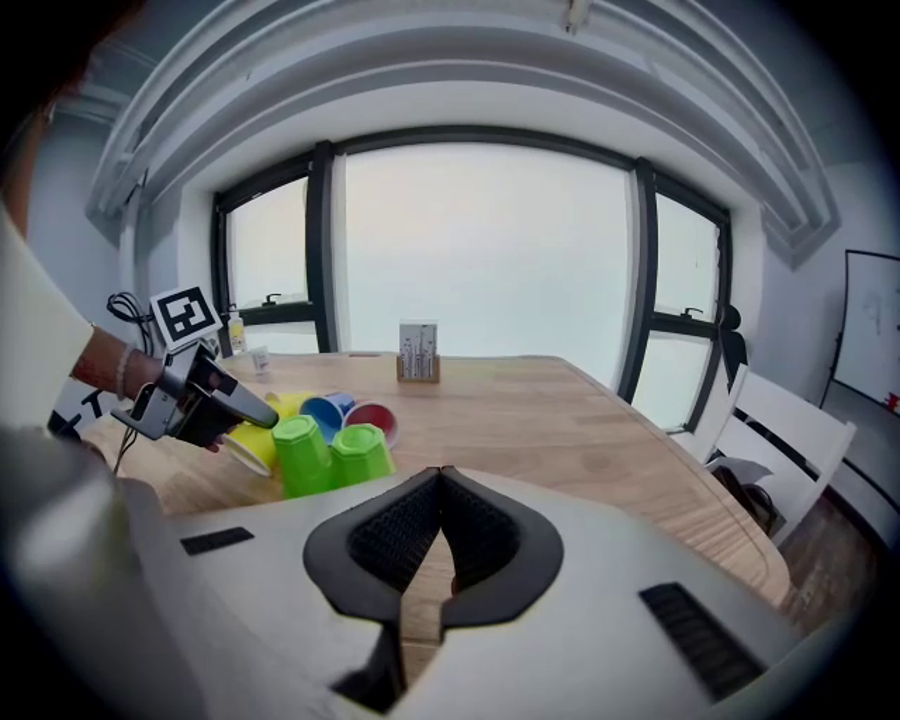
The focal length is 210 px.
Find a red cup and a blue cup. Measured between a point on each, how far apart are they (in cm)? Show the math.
Red cup: pixel (367, 414), depth ~ 25.8 cm
Blue cup: pixel (329, 408), depth ~ 26.7 cm
Difference in the image plane ~ 5.9 cm
Depth difference = 26.7 - 25.8 = 0.9 cm
Straight-line distance = sqrt(difference in the image plane**2 + depth difference**2) = sqrt(5.9**2 + 0.9**2) = 6.0 cm
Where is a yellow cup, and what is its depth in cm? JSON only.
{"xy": [286, 404], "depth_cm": 26.8}
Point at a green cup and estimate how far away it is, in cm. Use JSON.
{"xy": [360, 453], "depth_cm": 16.1}
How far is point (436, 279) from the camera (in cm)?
97.3
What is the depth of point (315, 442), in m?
0.179
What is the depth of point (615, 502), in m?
0.170
